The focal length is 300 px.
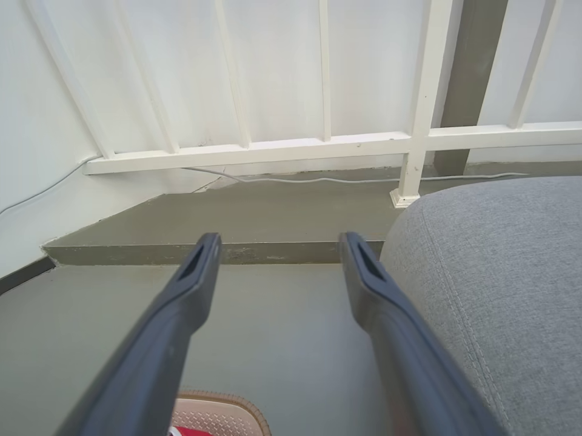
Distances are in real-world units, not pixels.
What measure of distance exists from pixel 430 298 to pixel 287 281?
430mm

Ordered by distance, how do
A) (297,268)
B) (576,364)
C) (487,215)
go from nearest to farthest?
(576,364)
(487,215)
(297,268)

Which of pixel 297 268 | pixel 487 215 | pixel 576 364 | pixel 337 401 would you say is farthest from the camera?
pixel 297 268

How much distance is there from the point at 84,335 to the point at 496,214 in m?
0.796

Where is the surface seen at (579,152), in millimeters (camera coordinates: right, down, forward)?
(817, -187, 870)

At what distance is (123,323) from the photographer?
652 mm

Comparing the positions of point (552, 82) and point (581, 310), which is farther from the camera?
point (552, 82)

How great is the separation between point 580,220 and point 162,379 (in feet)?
1.277

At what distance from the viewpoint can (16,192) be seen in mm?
684

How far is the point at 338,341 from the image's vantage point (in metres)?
0.584

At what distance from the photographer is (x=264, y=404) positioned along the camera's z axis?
1.652 ft

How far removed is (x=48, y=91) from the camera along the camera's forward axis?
647 millimetres

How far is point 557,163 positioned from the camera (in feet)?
2.915

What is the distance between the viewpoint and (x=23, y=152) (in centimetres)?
66.1

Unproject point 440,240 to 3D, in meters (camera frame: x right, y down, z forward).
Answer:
(0.164, 0.024, 0.340)

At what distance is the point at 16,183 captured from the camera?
680 mm

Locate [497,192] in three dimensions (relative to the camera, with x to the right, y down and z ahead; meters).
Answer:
(0.244, -0.030, 0.367)

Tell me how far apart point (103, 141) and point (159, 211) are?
0.804 feet

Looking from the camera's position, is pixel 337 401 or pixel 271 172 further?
pixel 271 172

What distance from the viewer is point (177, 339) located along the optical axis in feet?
0.236

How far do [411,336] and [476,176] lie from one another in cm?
95.0

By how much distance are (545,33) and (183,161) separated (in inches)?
31.29
